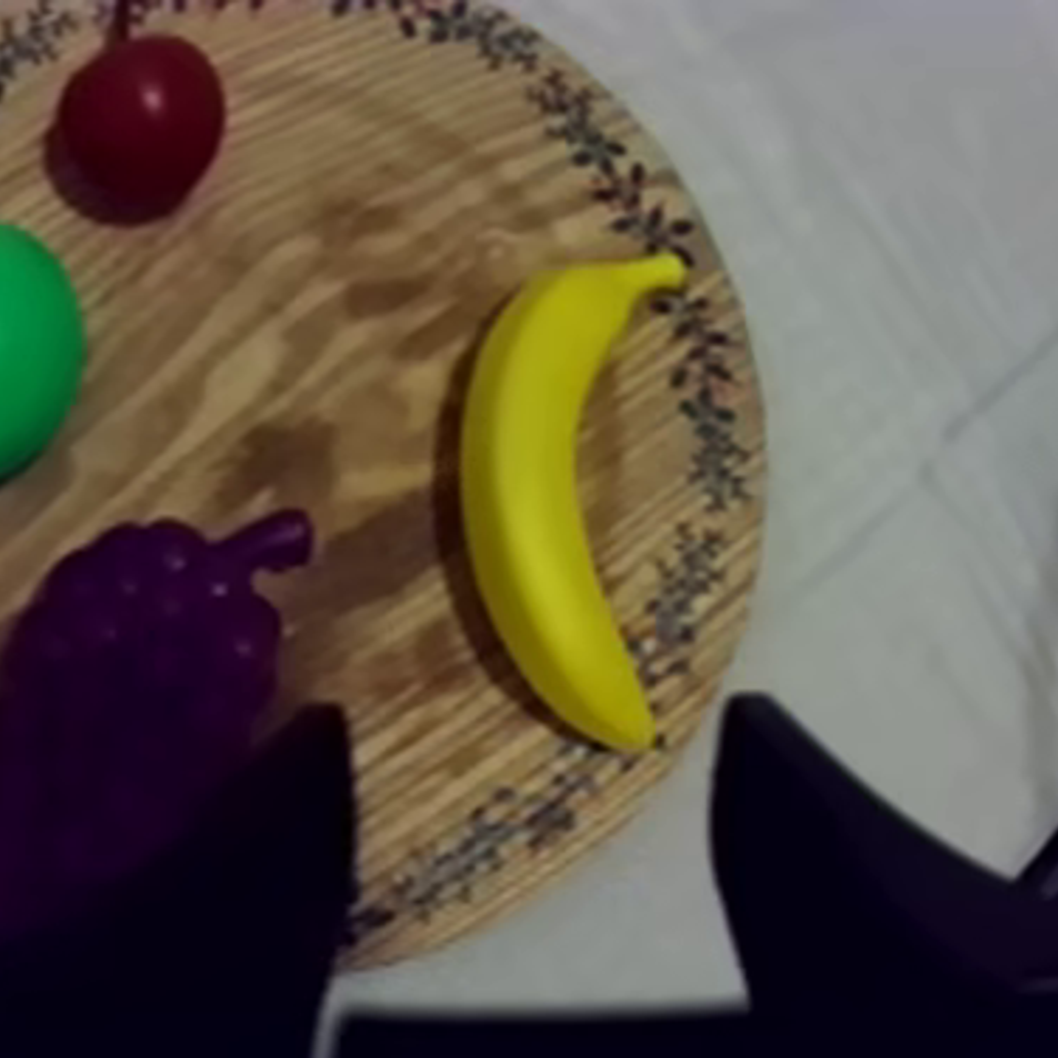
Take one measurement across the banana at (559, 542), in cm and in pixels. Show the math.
True span ≈ 13.7 cm
Endpoints: (549, 707), (578, 266)
Apparent span = √((578 − 549)² + (707 − 266)²) = 442 px
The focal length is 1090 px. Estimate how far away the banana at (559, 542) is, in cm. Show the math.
Distance from the camera = focal length × true span / apparent span = 1090 × 13.7 / 442 = 33.8 cm
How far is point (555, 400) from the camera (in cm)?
32.2
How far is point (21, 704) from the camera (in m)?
0.253
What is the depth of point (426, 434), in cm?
34.2
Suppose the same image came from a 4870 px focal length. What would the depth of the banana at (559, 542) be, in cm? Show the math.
Distance from the camera = focal length × true span / apparent span = 4870 × 13.7 / 442 = 150.9 cm
